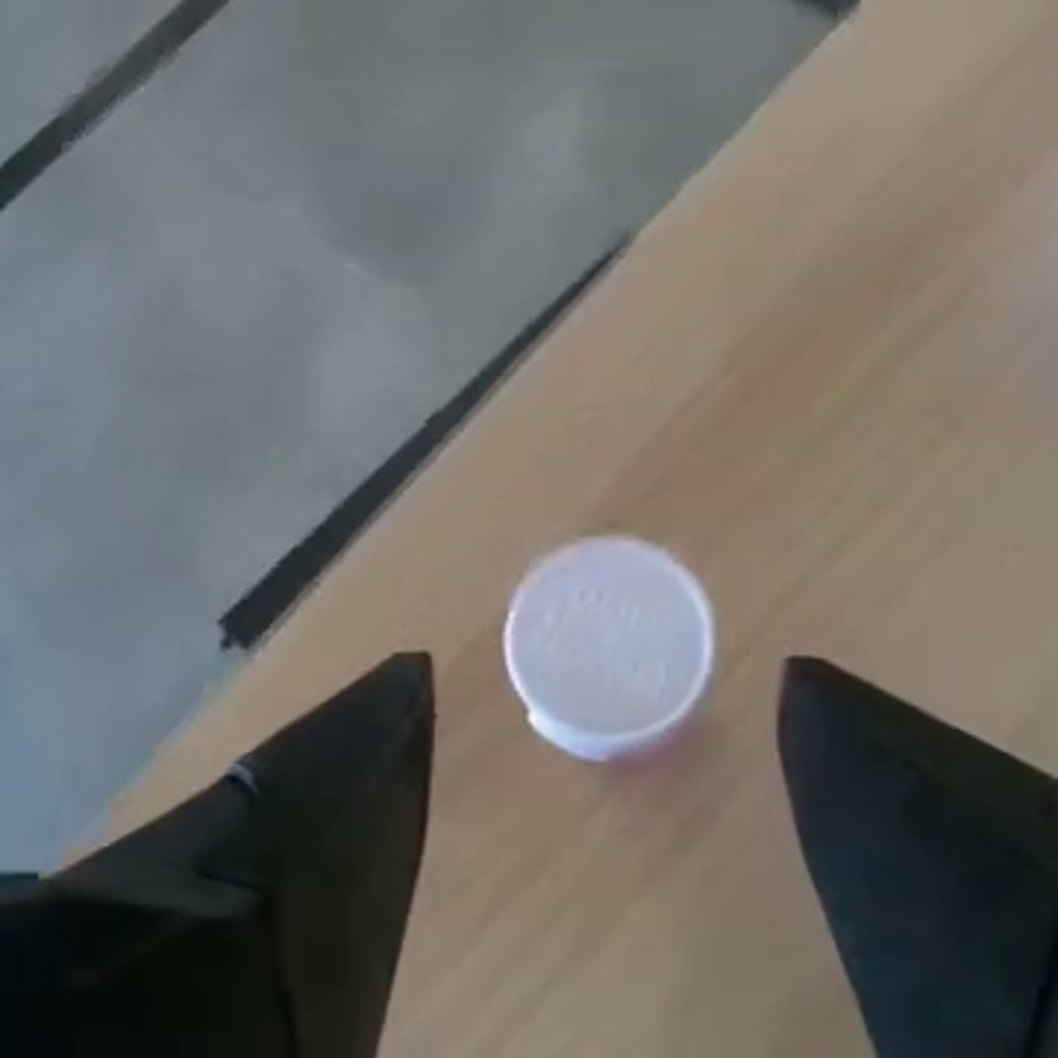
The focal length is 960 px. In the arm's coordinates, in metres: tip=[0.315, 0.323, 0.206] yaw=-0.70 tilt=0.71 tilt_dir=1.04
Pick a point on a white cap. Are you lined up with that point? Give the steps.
White cap: pixel (606, 618)
Spot straight below the gripper: (630, 712)
Gap right in the picture ≈ -0.002 m
Gap up in the picture ≈ 0.012 m
Picture right, in the arm's axes = (cos(yaw), sin(yaw)) = (cos(-0.70), sin(-0.70)) = (0.765, -0.644)
Picture up, in the arm's axes = (-sin(yaw), cos(yaw)) = (0.644, 0.765)
Move = gap right × picture right + gap up × picture up = -0.002 × (0.765, -0.644) + 0.012 × (0.644, 0.765) = (0.006, 0.010) m
Goal = tip + move = (0.315, 0.323) + (0.006, 0.010) = (0.321, 0.333) m
Distance to move = √(0.006² + 0.010²) = 0.012 m
Lined up (within 0.02 m)? 0.012 < 0.02, so yes
